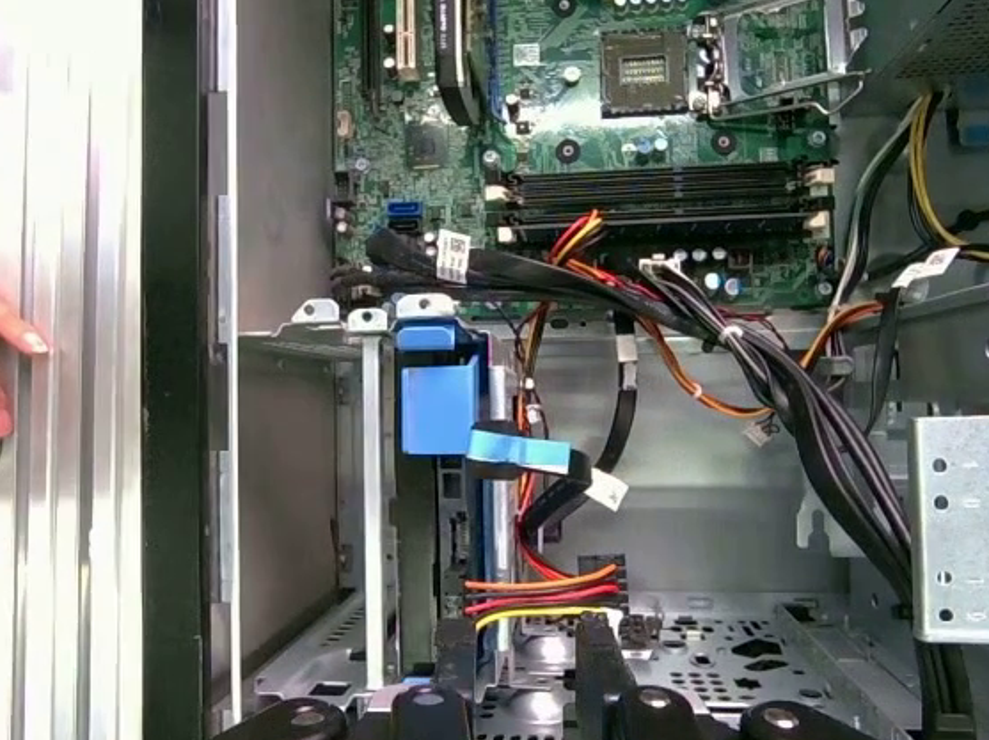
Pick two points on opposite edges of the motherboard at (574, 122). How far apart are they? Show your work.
Actual size ~ 24.0 cm
Endpoints: (337, 121), (830, 125)
Apparent size = sqrt((830 - 337)**2 + (125 - 121)**2) = 493 px
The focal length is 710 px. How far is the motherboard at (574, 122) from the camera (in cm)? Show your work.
Depth = focal length * actual size / apparent size = 710 * 24.0 / 493 = 34.6 cm
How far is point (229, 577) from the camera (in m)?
0.207
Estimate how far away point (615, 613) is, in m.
0.221
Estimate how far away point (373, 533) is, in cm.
21.4
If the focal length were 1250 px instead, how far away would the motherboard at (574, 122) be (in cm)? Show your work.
Depth = focal length * actual size / apparent size = 1250 * 24.0 / 493 = 60.9 cm
